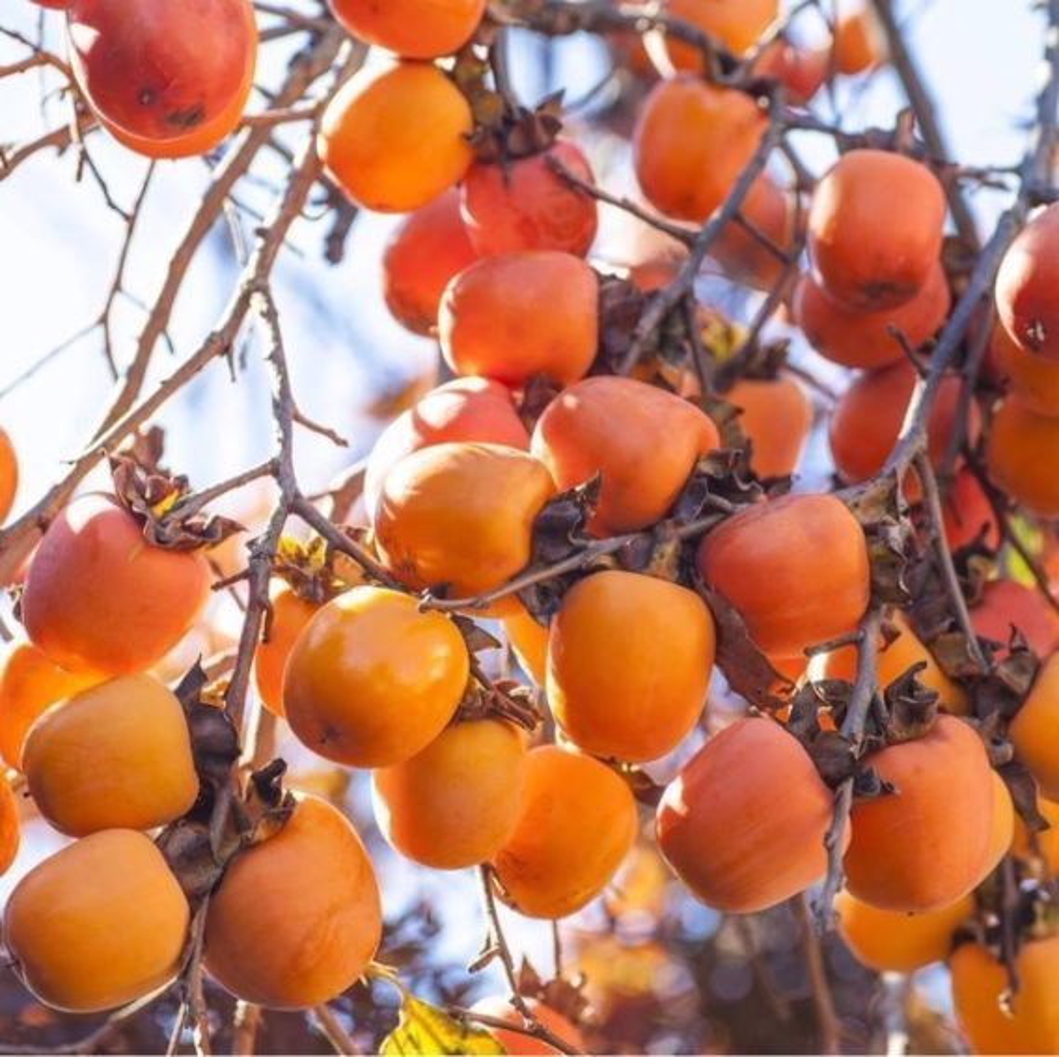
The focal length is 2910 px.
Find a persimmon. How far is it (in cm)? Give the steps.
Pixel: (295, 912)
Edge pixels: (252, 1002), (343, 815)
Size in the image = √((343 − 252)² + (1002 − 815)²) = 208 px
True size ≈ 7.1 cm
Depth = focal length × true size ÷ size in the image = 2910 × 7.1 ÷ 208 = 99.3 cm
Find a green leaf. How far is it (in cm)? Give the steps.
Pixel: (435, 1033)
Edge pixels: (394, 1029), (506, 1050)
Size in the image = √((506 − 394)² + (1050 − 1029)²) = 114 px
True size ≈ 4.5 cm
Depth = focal length × true size ÷ size in the image = 2910 × 4.5 ÷ 114 = 114.9 cm
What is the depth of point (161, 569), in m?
1.046
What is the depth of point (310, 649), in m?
1.001
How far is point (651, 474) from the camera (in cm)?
107.2
